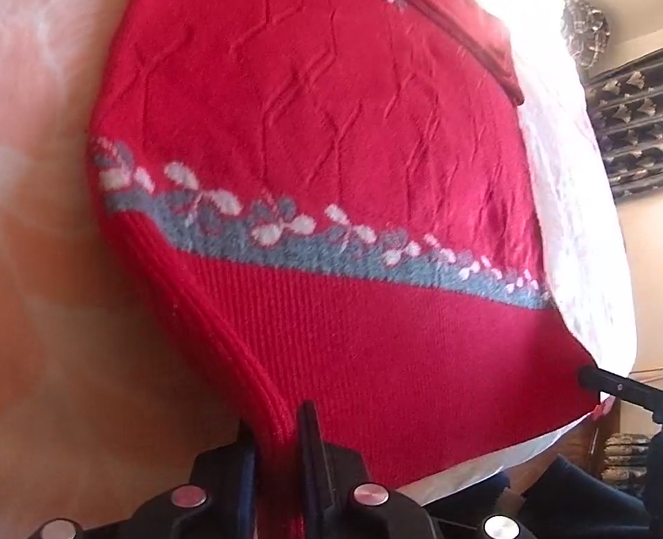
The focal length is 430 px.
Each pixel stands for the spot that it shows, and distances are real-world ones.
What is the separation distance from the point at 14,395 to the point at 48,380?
0.012 m

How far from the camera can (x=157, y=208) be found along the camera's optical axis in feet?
0.453

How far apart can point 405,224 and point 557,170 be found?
1.428 ft

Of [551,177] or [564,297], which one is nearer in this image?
[564,297]

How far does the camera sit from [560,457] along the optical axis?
0.476 metres

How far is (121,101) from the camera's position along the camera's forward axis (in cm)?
13.4

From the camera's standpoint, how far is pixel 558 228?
0.476m

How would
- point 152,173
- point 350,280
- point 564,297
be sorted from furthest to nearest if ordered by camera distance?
point 564,297
point 350,280
point 152,173

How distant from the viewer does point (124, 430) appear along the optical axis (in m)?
0.116

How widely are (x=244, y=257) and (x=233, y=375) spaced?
0.064 meters

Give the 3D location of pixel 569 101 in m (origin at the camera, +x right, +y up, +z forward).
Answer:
(0.559, 0.391, 0.816)

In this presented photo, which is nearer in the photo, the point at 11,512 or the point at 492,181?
the point at 11,512

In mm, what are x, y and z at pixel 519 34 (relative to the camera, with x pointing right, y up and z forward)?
(359, 434, 645)

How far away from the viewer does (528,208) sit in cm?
38.8

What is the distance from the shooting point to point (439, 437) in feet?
0.722

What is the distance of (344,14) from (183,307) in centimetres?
23.2

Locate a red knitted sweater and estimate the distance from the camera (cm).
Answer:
[318,124], 20.3 cm

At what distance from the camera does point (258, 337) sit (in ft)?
0.514
